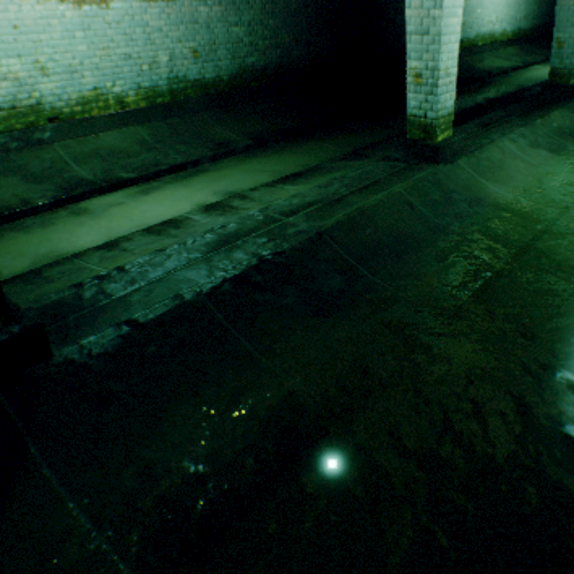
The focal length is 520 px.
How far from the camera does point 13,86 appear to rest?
7.20 metres

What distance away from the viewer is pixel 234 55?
9361 millimetres

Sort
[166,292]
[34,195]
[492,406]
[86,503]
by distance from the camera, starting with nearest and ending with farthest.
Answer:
[86,503] → [492,406] → [166,292] → [34,195]

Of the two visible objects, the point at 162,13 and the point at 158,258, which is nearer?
the point at 158,258

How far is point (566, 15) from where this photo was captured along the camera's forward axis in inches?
323

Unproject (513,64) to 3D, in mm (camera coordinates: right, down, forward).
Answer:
(7407, -7304, 15427)

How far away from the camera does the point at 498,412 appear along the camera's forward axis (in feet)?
10.3

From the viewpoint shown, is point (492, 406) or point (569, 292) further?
point (569, 292)

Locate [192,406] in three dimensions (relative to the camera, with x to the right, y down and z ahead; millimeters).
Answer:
(-520, 659, 3198)

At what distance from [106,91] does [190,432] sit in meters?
6.64

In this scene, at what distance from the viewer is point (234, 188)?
22.7 feet

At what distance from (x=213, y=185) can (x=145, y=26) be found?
314 centimetres

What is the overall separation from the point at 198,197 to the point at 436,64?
3.36 m

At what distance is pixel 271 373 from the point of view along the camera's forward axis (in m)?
3.40

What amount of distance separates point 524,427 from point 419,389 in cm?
67

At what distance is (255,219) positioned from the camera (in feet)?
15.6

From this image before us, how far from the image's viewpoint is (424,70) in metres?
5.50

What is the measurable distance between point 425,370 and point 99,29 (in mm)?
7023

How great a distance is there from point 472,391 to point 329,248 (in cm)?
166

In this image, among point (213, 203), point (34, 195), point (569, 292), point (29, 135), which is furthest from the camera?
point (29, 135)

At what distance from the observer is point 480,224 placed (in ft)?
16.6

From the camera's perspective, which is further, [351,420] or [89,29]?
[89,29]

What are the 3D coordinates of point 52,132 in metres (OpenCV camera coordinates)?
(-3.28, -2.24, 7.65)
